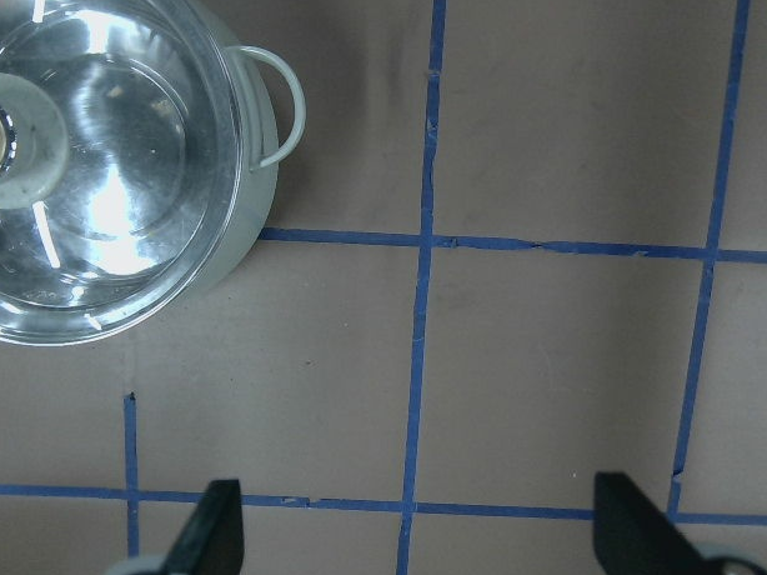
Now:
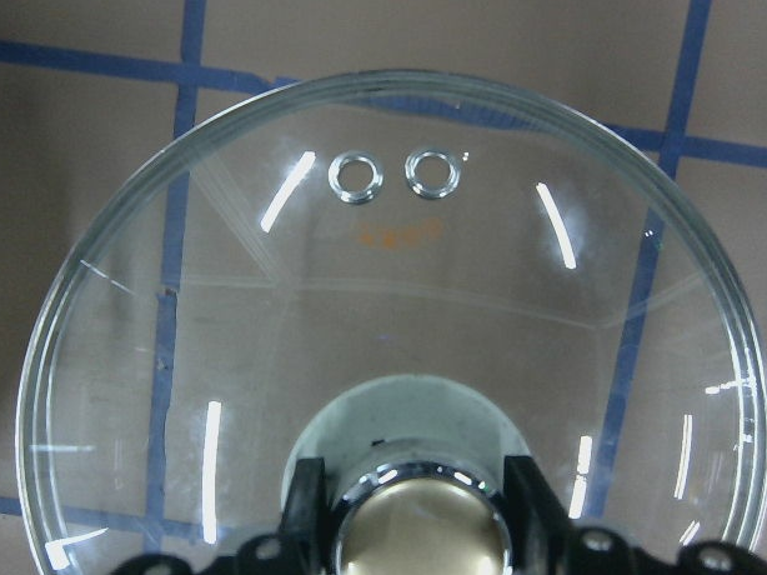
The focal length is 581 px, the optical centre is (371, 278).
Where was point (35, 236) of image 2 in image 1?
[347, 44]
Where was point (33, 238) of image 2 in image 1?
[346, 45]
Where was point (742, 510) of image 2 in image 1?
out of view
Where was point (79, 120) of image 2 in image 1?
out of view
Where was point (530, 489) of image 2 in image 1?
on the gripper
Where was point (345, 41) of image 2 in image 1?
out of view
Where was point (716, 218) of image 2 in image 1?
out of view
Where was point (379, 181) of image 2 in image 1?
out of view
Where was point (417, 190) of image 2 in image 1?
out of view
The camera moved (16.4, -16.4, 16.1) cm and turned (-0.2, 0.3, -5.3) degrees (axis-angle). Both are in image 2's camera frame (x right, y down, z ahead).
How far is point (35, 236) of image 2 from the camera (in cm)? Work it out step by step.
Same point in image 1: (347, 44)
Lens distortion: small
Without the rotation = (347, 44) rotated by (0.2, -0.3, 5.3) degrees = (366, 40)
Parallax in x = 366 - 35 = 331 px
Pixels from centre = 366 - 371 = -5 px
Depth = (focal length * move right - pixels from centre * move ahead) / parallax = (581 * 16.4 - (-5) * 16.1) / 331 = (9528.4 - (-80.5)) / 331 = 9608.9 / 331 = 29.0 cm
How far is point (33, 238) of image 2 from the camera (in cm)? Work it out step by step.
Same point in image 1: (346, 45)
Lens distortion: small
Without the rotation = (346, 45) rotated by (0.2, -0.3, 5.3) degrees = (365, 41)
Parallax in x = 365 - 33 = 332 px
Pixels from centre = 365 - 371 = -6 px
Depth = (focal length * move right - pixels from centre * move ahead) / parallax = (581 * 16.4 - (-6) * 16.1) / 332 = (9528.4 - (-96.6)) / 332 = 9625 / 332 = 29.0 cm
